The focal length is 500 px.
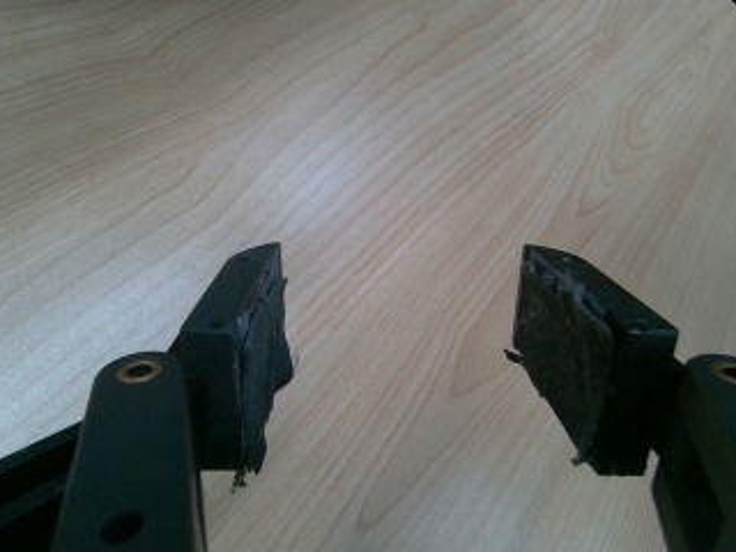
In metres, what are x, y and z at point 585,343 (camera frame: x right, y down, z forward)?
(0.035, 0.011, 0.082)

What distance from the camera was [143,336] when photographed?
0.154m

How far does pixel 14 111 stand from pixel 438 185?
16.5 centimetres

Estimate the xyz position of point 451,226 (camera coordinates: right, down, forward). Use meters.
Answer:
(0.037, -0.022, 0.221)

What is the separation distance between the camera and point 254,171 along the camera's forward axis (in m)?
0.192

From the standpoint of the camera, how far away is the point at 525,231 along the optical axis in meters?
0.238

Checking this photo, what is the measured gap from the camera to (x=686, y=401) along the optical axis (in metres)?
0.069

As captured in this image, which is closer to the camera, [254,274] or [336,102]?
[254,274]

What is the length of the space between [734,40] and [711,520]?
1.623 feet

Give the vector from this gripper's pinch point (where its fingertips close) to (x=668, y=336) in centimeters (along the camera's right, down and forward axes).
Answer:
(3.6, 0.7, -4.1)

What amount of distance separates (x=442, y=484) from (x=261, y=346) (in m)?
0.118

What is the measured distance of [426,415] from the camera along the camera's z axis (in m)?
0.182

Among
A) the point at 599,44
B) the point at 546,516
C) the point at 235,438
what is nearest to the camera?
the point at 235,438

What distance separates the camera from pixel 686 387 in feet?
0.229

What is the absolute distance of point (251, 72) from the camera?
21.0 cm

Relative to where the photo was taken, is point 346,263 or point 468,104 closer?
point 346,263

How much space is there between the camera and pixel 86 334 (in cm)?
14.8

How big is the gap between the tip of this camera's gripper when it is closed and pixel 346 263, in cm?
8.3

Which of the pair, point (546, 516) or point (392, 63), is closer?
point (546, 516)

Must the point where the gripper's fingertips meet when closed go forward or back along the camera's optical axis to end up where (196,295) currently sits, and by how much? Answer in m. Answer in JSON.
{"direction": "forward", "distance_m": 0.054}

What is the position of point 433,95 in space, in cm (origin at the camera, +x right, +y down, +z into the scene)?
(3.2, -9.0, 24.9)

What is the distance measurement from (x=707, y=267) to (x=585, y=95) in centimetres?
12.1

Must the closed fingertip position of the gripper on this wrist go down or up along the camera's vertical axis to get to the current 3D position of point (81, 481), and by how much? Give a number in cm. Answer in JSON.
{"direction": "down", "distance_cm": 1.9}

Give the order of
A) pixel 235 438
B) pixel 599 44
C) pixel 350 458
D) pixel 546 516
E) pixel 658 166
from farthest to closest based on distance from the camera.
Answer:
1. pixel 599 44
2. pixel 658 166
3. pixel 546 516
4. pixel 350 458
5. pixel 235 438

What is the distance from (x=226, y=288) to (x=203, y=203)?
0.347ft

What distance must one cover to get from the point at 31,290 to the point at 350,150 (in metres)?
0.130

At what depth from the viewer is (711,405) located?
0.207 feet
